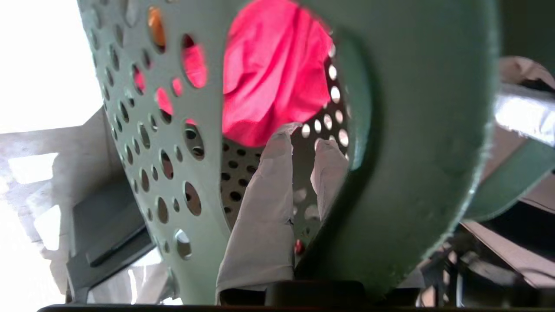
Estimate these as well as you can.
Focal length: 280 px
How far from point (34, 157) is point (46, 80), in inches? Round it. 6 inches
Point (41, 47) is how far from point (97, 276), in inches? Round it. 12 inches
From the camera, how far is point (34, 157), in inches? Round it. 18 inches
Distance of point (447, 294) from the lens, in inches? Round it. 20 inches
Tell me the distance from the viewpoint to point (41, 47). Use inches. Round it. 14 inches
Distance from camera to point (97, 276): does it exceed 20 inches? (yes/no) no
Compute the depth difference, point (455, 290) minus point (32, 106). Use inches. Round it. 4 inches
